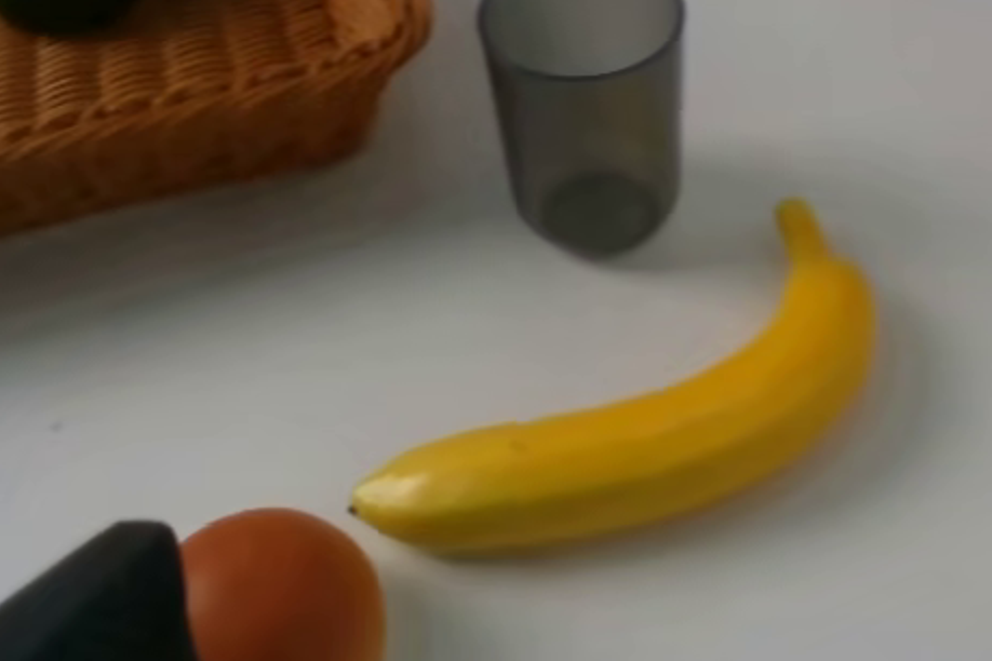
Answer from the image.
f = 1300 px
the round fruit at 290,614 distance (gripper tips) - 0.258 metres
